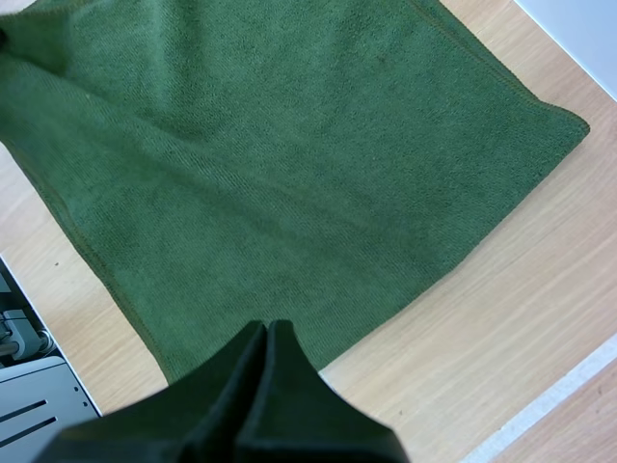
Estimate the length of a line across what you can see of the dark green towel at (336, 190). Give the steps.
Real size ~ 38.4 cm
Edges: (37, 190), (531, 190)
Size in the image = 531 - 37 = 494 px
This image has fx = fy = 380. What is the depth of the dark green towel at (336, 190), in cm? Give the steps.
Depth = focal length * real size / size in the image = 380 * 38.4 / 494 = 29.5 cm
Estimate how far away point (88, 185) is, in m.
0.30
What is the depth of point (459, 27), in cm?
29.0
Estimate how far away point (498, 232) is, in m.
0.27
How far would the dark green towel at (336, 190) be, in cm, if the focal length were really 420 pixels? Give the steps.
Depth = focal length * real size / size in the image = 420 * 38.4 / 494 = 32.6 cm
